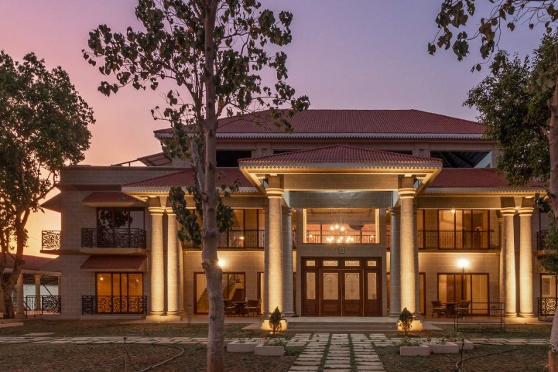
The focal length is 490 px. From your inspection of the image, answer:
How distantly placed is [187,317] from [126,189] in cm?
628

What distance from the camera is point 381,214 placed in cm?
2209

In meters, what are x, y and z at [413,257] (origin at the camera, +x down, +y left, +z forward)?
(2.61, -4.95, 17.22)

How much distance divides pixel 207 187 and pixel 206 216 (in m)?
0.50

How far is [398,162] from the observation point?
17036 mm

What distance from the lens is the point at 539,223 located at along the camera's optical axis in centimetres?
2277

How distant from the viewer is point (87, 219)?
2602 centimetres

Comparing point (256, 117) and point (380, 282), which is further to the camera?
point (380, 282)

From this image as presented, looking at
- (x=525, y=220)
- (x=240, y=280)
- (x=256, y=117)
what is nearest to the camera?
(x=256, y=117)

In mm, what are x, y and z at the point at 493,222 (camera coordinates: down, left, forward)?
(1816, -10857, 23407)

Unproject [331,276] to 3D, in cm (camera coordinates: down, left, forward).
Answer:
(418, -244, 2193)

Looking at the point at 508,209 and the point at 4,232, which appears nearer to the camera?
the point at 508,209

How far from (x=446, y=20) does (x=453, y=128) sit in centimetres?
1962

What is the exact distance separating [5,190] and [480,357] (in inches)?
831

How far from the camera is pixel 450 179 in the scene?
22124mm

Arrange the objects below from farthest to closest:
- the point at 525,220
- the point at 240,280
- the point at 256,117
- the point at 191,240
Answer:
the point at 240,280, the point at 525,220, the point at 256,117, the point at 191,240

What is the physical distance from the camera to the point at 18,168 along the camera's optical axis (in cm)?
2347

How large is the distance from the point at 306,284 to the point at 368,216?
14.1 ft

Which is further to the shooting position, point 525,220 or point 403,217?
point 525,220

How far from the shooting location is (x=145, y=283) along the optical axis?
2541 centimetres

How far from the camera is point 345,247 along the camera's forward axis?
21.9 metres

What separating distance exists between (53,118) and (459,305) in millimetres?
20283

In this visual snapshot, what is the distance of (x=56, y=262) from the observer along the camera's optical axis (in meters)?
25.9
